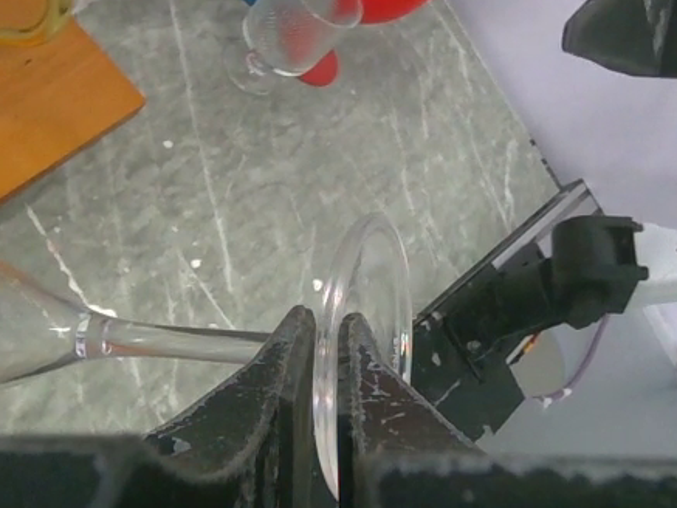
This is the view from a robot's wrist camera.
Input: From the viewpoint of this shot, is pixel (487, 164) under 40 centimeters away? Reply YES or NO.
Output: NO
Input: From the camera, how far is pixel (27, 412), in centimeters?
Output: 38.3 centimeters
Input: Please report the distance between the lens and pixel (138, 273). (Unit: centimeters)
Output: 45.2 centimeters
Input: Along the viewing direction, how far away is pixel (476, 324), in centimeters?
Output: 62.4 centimeters
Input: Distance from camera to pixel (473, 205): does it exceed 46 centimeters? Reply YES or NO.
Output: YES
